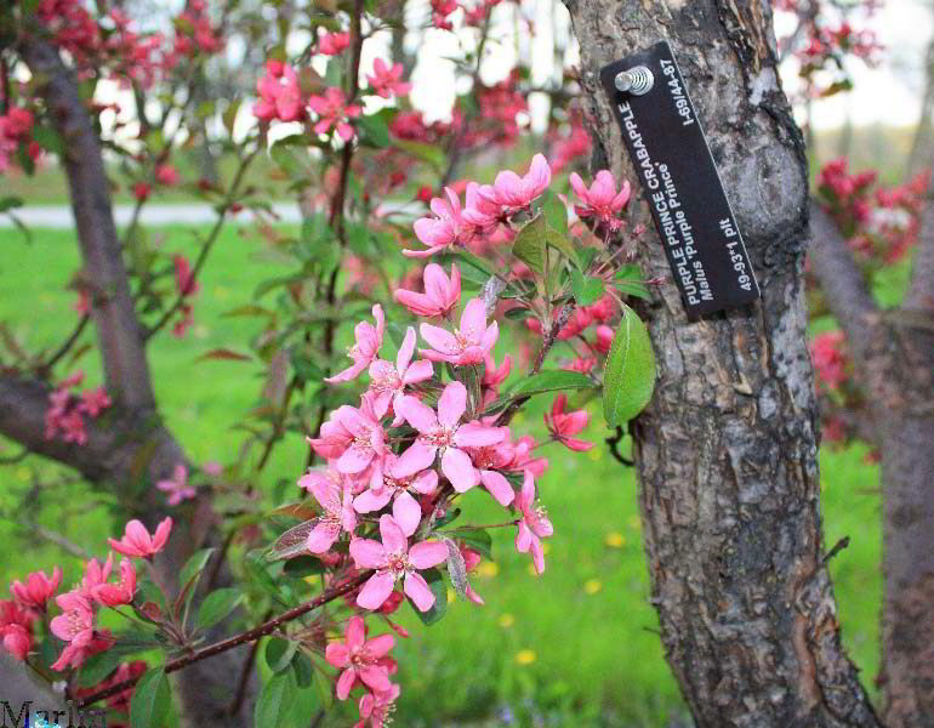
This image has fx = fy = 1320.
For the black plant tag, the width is 2.7cm.
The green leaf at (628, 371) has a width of 1.7cm.
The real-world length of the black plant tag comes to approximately 9.7cm.
